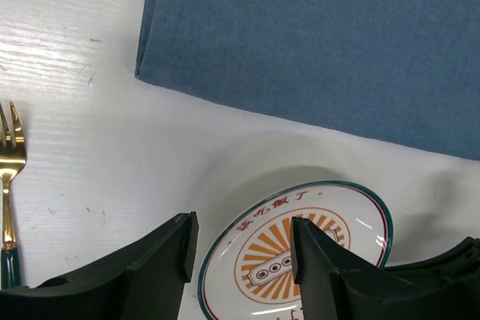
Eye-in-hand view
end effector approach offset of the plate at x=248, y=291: 2.1 inches
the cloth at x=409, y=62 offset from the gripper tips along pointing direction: 8.8 inches
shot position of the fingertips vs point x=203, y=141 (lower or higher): lower
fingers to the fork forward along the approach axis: 3.0 inches
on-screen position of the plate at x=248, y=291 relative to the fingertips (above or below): below
